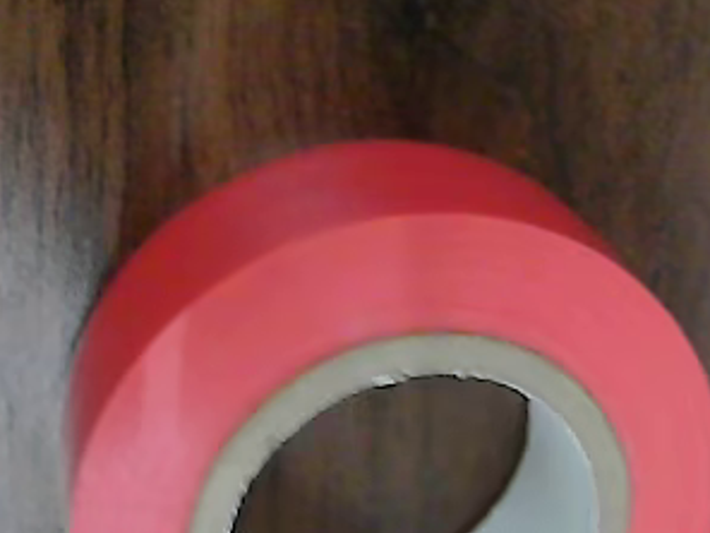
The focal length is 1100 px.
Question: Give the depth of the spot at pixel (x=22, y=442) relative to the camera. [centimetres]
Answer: 16.2 centimetres from the camera.

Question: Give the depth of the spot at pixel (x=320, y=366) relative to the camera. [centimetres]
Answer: 12.9 centimetres from the camera.

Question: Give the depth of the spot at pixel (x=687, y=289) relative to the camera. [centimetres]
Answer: 18.1 centimetres from the camera.

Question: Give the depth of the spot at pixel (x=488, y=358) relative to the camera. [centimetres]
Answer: 13.5 centimetres from the camera.

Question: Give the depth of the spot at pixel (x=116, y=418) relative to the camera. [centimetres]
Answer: 12.7 centimetres from the camera.

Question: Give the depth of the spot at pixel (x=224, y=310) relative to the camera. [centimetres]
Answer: 12.6 centimetres from the camera.

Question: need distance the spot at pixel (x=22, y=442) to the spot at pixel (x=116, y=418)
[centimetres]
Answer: The distance is about 4.3 centimetres.

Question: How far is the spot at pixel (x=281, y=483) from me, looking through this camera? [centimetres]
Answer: Looks like 17.2 centimetres.

